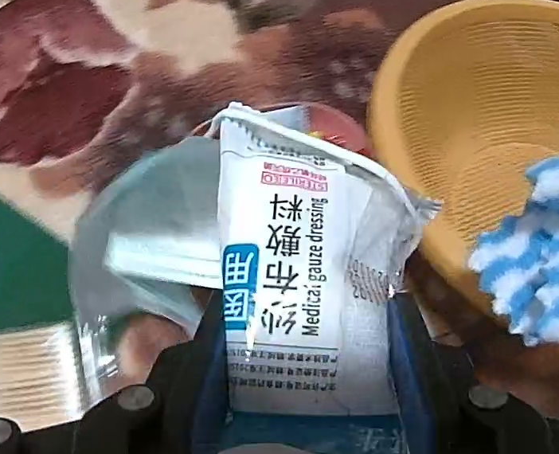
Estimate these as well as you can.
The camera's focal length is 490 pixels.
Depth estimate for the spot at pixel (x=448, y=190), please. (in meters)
0.348 meters
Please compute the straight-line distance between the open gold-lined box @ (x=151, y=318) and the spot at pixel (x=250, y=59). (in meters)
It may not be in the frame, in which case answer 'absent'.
absent
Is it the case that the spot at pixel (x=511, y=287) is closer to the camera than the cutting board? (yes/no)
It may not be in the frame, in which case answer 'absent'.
absent
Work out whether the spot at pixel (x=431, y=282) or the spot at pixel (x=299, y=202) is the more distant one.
The spot at pixel (x=431, y=282)
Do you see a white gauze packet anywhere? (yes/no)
Yes
